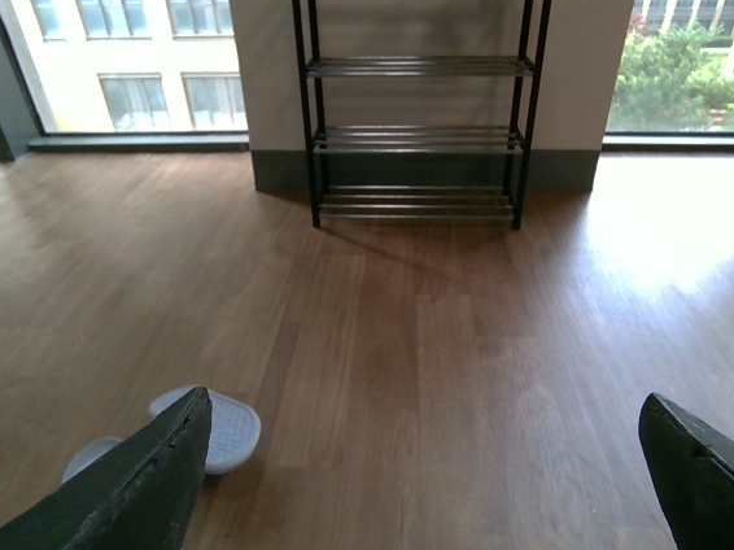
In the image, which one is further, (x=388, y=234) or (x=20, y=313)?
(x=388, y=234)

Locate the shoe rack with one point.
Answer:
[416, 96]

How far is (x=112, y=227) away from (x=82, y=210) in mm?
150

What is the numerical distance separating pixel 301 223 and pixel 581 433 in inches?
31.89

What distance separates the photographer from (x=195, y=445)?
9.0 centimetres

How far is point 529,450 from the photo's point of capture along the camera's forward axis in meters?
0.675

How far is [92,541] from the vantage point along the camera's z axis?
64 millimetres

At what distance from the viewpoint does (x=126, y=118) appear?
171.3cm

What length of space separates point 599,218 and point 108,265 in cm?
114.7

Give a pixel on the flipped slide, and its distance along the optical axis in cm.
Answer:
(230,427), 66.0 cm

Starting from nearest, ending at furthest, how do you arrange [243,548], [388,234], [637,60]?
[243,548] → [388,234] → [637,60]

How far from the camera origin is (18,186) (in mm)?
1493

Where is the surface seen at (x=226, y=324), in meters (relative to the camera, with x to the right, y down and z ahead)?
(-0.248, 0.089, 0.921)

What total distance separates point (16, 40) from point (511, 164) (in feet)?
4.946

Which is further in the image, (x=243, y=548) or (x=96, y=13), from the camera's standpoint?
(x=96, y=13)

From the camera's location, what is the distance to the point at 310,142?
47.19 inches

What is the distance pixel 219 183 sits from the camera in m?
1.501

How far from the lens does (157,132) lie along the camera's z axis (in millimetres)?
1718

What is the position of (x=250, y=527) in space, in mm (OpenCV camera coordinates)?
(-137, 299, 604)
